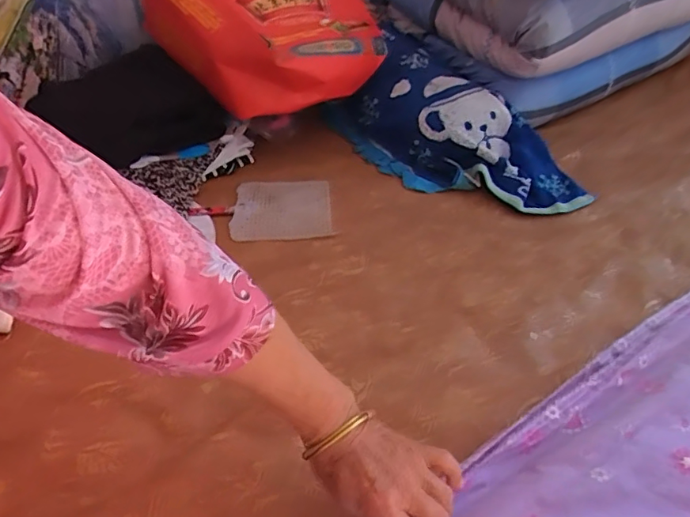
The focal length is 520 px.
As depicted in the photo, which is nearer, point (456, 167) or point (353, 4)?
point (456, 167)

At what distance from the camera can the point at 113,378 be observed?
0.549 metres

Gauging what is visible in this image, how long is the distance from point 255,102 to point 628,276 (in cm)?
56.1

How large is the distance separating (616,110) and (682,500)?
0.765 m

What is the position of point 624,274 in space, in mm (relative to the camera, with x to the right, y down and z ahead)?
(364, 21, 673)

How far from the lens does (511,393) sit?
1.806 ft

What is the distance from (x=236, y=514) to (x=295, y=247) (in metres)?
0.350

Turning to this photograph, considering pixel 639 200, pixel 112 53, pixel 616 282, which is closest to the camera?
pixel 616 282

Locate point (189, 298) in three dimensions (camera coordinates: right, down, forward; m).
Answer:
(-0.098, 0.025, 0.329)

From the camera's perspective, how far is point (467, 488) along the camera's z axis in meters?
0.458

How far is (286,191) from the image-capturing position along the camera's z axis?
0.783 meters

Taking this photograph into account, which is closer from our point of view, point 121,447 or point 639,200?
point 121,447

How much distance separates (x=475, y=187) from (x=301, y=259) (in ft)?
0.975

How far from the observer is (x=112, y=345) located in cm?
33.0

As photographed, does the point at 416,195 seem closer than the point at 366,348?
No

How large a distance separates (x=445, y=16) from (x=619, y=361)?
2.204 feet

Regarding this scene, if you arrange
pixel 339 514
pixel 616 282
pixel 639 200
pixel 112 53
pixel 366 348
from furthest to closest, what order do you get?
pixel 112 53
pixel 639 200
pixel 616 282
pixel 366 348
pixel 339 514

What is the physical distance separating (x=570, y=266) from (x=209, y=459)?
0.498 m

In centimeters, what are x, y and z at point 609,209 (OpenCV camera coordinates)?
(39.0, -7.3, 76.1)

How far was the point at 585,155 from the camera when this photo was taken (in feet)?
2.838

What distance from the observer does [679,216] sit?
0.757 metres

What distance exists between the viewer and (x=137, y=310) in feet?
1.041

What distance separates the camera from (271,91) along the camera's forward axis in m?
0.747
